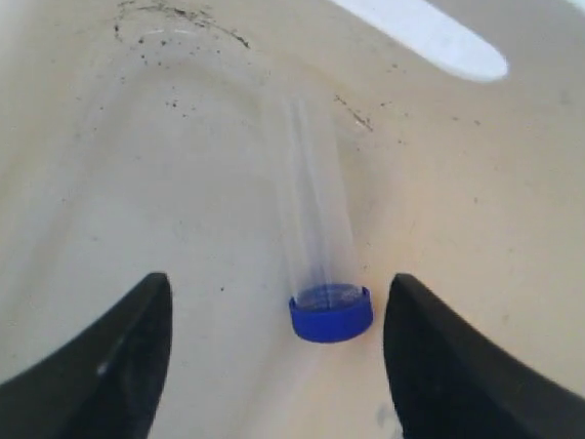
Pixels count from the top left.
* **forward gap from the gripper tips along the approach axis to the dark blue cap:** 2.7 inches
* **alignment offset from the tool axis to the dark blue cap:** 0.8 inches right, 2.0 inches down
